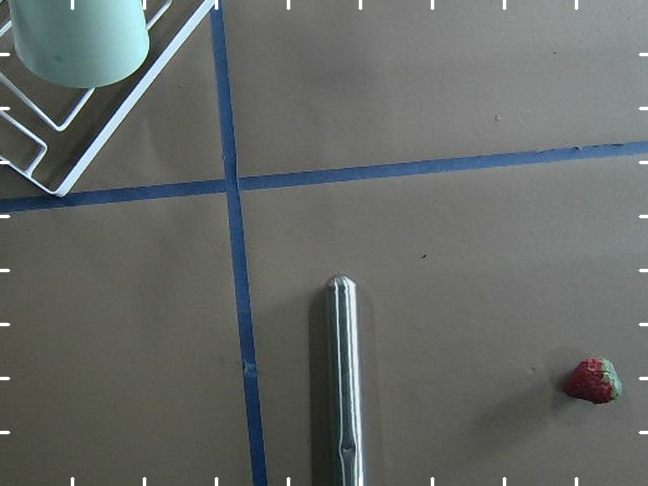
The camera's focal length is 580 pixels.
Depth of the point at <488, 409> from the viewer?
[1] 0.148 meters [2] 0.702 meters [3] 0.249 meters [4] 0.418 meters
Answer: [4] 0.418 meters
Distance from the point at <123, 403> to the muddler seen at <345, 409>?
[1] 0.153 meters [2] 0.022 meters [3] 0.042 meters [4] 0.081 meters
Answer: [1] 0.153 meters
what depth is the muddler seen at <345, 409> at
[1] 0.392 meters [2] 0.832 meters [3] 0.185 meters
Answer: [1] 0.392 meters
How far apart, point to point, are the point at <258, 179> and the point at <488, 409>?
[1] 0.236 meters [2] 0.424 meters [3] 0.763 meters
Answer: [1] 0.236 meters
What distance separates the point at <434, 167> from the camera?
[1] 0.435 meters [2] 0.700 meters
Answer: [1] 0.435 meters
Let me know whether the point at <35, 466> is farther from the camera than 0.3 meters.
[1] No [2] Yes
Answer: [2] Yes
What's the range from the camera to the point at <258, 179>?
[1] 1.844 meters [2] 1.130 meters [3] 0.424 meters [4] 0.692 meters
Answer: [3] 0.424 meters
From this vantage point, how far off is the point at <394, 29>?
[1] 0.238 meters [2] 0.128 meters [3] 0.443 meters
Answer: [3] 0.443 meters
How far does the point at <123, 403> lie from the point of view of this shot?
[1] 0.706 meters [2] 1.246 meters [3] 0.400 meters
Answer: [3] 0.400 meters
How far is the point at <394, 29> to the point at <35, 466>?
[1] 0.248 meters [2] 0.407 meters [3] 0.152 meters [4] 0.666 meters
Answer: [2] 0.407 meters
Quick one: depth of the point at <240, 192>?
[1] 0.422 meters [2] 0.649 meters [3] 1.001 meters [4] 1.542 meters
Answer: [1] 0.422 meters
